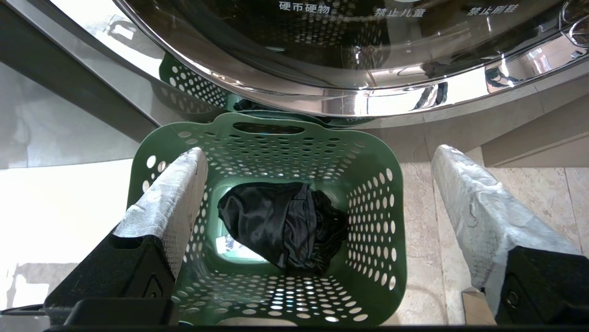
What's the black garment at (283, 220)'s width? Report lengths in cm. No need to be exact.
18 centimetres

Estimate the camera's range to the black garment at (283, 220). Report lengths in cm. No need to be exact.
Around 59 centimetres.

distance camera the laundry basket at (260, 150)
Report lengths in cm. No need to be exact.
Somewhere near 53 centimetres.

